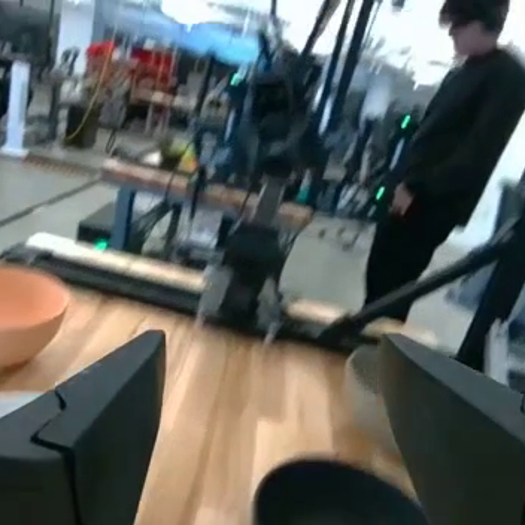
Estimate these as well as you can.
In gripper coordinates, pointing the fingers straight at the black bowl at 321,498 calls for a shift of 5.9 cm to the right and 25.7 cm down.
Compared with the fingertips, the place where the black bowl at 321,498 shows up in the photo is lower.
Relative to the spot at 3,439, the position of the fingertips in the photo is higher.
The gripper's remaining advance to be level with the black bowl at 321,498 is 21.5 cm.
